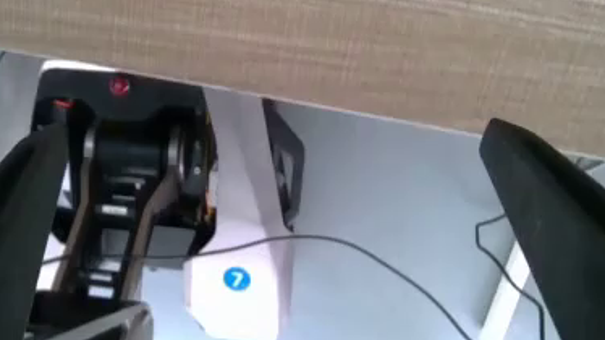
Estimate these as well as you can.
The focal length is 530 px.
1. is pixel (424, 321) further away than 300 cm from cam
No
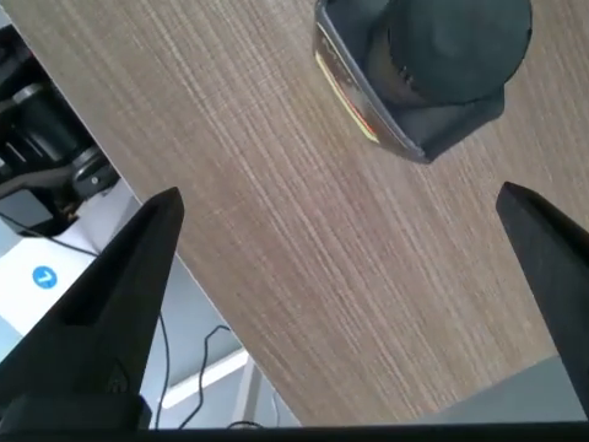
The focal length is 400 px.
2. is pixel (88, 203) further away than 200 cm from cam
No
